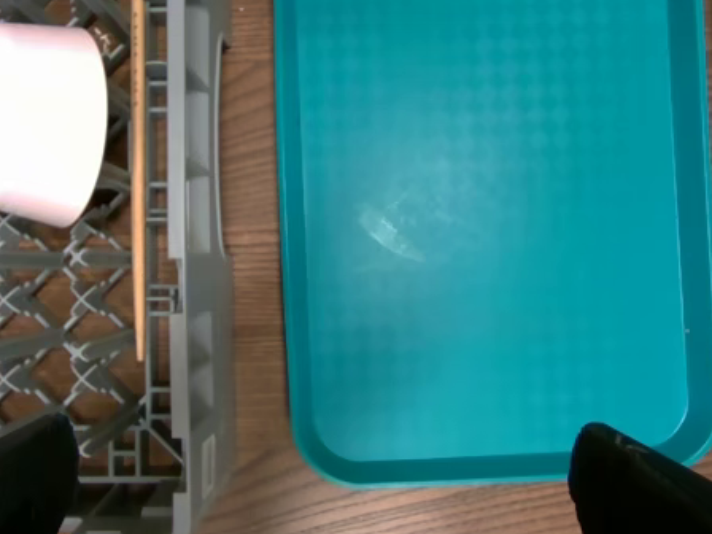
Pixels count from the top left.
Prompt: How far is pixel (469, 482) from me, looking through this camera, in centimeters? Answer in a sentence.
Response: Pixel (469, 482) is at a depth of 36.1 cm.

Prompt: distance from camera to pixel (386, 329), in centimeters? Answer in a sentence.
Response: From the lens, pixel (386, 329) is about 37.4 cm away.

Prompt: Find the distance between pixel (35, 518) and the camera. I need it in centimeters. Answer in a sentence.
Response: The distance from the camera to pixel (35, 518) is 8.1 cm.

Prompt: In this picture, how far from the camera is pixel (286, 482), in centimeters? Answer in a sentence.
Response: The range from the camera to pixel (286, 482) is 37.2 cm.

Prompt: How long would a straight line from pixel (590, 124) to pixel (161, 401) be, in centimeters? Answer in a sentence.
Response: From pixel (590, 124) to pixel (161, 401) it is 36.7 cm.

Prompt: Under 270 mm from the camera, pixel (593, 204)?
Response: no

